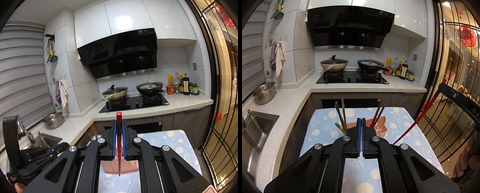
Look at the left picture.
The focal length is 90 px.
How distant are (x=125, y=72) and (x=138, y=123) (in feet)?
2.370

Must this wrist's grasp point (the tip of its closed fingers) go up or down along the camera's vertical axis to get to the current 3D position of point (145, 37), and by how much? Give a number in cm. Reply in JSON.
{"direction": "up", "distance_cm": 66.8}

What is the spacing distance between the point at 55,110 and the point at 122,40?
114.2 centimetres

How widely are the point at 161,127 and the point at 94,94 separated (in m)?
0.971

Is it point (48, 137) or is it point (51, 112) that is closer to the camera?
point (48, 137)

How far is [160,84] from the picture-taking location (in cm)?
95.6

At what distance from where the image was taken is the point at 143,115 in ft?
2.615

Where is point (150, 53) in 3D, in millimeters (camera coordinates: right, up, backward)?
(370, 551, -946)

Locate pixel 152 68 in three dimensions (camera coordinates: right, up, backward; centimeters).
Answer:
(45.1, 42.1, -115.3)

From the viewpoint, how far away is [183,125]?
75.8 centimetres

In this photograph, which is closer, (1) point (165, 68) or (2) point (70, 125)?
(2) point (70, 125)

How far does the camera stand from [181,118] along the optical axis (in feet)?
2.434

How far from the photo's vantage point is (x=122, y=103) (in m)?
1.106

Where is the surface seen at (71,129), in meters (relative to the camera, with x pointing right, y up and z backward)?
(-0.443, -0.271, -0.737)

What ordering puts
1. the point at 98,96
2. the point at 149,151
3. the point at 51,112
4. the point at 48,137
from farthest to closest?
1. the point at 98,96
2. the point at 51,112
3. the point at 48,137
4. the point at 149,151

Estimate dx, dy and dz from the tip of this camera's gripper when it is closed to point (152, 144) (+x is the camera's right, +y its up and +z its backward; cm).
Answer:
(20.1, -23.3, -36.2)

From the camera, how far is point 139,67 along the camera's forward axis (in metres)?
1.155

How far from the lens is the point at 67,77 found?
0.854 m

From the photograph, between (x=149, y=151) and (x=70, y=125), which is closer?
(x=149, y=151)

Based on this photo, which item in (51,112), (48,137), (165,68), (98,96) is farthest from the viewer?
(98,96)

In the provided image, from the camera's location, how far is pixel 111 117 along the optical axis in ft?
2.844

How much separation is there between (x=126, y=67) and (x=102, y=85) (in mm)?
494

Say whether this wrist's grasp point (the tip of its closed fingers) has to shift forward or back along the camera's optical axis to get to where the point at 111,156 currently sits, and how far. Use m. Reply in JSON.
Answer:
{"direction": "back", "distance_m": 0.064}

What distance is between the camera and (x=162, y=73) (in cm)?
118.5

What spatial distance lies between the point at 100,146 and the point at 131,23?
3.508 ft

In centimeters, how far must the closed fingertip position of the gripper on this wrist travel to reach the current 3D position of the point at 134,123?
76.2

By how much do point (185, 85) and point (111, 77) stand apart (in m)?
1.023
